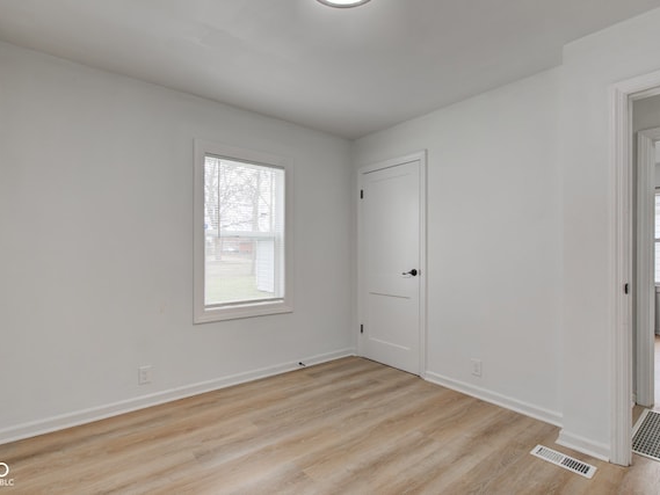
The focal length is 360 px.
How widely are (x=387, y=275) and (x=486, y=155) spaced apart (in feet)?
5.13

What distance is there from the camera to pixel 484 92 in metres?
3.05

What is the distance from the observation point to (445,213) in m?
3.38

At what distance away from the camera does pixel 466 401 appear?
300 centimetres

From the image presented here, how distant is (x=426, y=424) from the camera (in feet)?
8.56

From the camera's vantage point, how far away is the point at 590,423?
223 centimetres

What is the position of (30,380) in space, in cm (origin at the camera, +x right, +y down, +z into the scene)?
(-201, 89, 244)

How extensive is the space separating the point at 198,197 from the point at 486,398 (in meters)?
2.99

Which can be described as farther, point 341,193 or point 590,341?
point 341,193

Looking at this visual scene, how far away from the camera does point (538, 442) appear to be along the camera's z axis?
2360 millimetres

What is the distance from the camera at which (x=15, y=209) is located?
7.89ft

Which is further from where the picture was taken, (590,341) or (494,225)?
(494,225)

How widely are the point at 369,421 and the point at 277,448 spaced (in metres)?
0.72

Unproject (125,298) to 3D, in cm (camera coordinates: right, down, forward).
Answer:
(-158, 39, 280)

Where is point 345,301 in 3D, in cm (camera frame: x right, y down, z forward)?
(18, 65, 431)

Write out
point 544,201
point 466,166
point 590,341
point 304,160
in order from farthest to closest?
1. point 304,160
2. point 466,166
3. point 544,201
4. point 590,341

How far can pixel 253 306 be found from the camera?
11.5 ft

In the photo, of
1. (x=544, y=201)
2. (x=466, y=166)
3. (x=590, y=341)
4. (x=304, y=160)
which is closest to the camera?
(x=590, y=341)

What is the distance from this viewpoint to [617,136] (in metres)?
2.12

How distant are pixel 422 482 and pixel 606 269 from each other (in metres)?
1.64

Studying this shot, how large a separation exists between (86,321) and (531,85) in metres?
3.76

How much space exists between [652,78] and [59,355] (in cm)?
409
